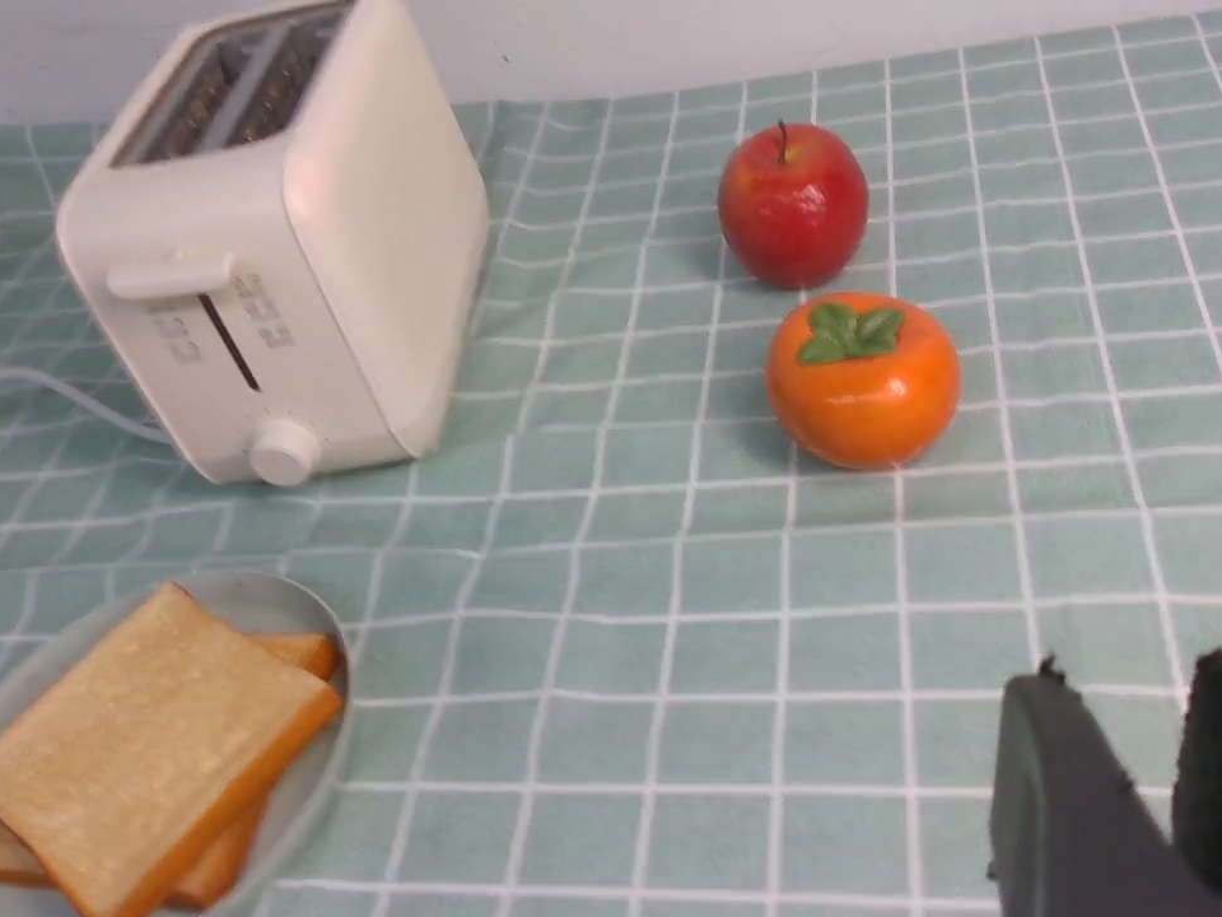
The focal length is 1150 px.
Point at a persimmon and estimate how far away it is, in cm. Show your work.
Location: (861, 373)
Edges: (765, 380), (960, 380)
Span in the image = 960 - 765 = 195 px
Physical span ≈ 8.3 cm
Distance = focal length · physical span / span in the image = 1150 · 8.3 / 195 = 48.9 cm
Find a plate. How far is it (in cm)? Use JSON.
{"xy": [261, 603], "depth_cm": 52.8}
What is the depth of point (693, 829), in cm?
41.4
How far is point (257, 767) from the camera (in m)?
0.45
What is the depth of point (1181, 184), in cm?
62.0
